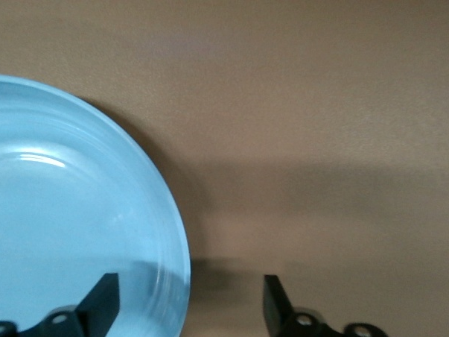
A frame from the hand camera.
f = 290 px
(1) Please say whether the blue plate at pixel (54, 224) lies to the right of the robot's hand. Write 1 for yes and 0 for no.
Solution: 0
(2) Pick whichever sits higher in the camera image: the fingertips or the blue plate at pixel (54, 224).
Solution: the blue plate at pixel (54, 224)
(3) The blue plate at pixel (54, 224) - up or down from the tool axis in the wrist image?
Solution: up
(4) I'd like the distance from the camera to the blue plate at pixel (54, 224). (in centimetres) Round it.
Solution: 16 centimeters
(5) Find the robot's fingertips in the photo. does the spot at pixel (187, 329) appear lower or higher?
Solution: lower
